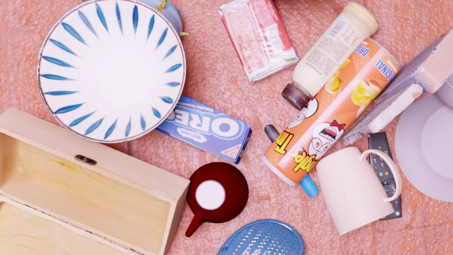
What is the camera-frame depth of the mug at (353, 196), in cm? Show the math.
Edges: (324, 200), (398, 169)
Real span across the line of sight ≈ 10.8 cm
Span in the image = √((398 - 324)² + (200 - 169)²) = 80 px
Focal length ≈ 510 px
Depth = focal length × real span / span in the image = 510 × 10.8 / 80 = 68.8 cm
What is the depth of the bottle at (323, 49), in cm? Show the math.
Edges: (368, 10), (284, 98)
Real span across the line of sight ≈ 16.9 cm
Span in the image = √((368 - 284)² + (98 - 10)²) = 122 px
Depth = focal length × real span / span in the image = 510 × 16.9 / 122 = 70.6 cm
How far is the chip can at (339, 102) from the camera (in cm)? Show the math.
Edges: (386, 50), (275, 173)
Real span across the line of sight ≈ 22.2 cm
Span in the image = √((386 - 275)² + (173 - 50)²) = 166 px
Depth = focal length × real span / span in the image = 510 × 22.2 / 166 = 68.2 cm
